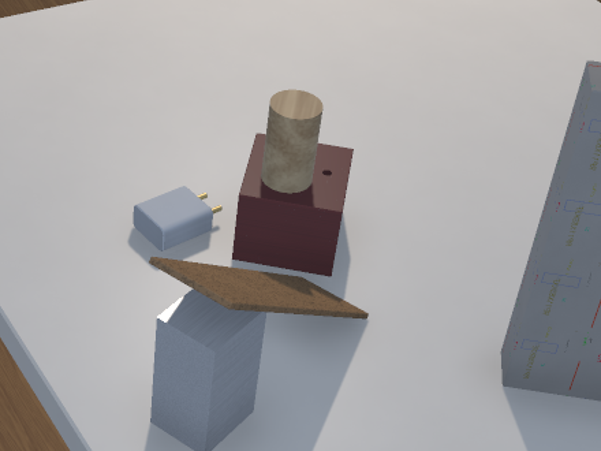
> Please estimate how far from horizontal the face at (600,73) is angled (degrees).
0 deg
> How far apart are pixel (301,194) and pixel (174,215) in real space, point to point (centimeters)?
10.1 cm
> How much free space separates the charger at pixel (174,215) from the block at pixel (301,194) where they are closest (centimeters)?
1.6 cm
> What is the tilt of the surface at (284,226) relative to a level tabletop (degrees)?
90 deg
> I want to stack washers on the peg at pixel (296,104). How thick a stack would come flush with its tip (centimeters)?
6.5 cm
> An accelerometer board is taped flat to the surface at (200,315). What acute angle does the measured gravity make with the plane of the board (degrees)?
90 deg
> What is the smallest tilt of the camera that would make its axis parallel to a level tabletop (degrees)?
38 deg
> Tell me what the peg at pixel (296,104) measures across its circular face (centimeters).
3.8 cm
